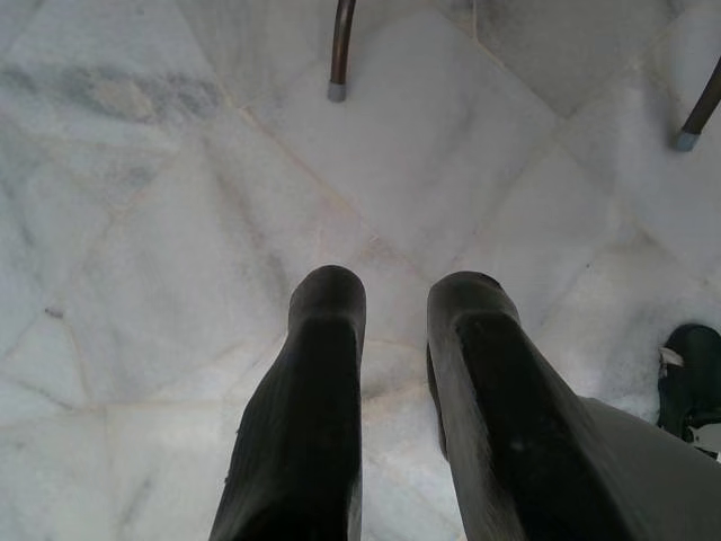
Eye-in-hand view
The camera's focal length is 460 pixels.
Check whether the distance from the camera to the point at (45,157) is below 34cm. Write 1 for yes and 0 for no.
0
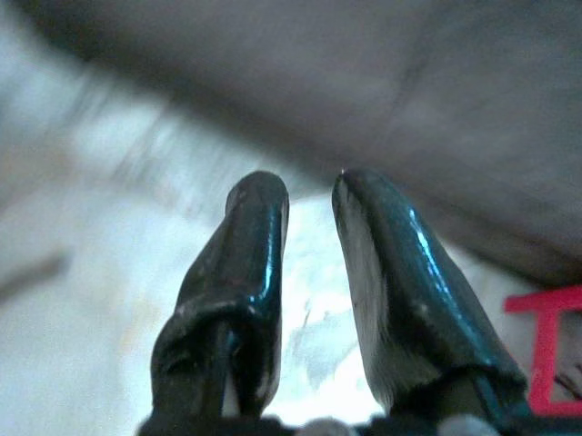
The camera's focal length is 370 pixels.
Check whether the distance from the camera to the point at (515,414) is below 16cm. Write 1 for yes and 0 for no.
1
